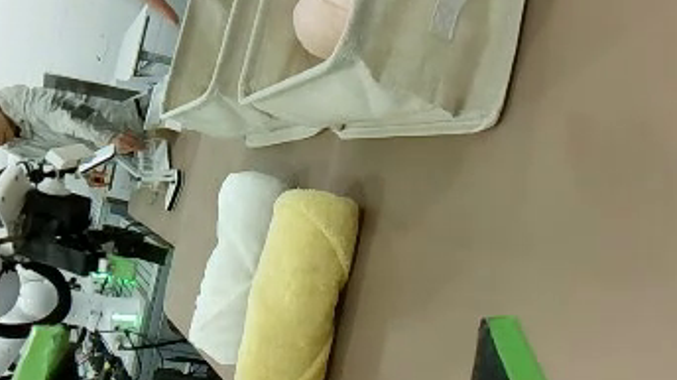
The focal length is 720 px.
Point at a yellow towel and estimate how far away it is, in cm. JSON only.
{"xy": [306, 260], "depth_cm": 61.1}
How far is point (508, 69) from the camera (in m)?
0.48
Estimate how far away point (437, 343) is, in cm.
48.7
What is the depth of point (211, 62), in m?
1.00
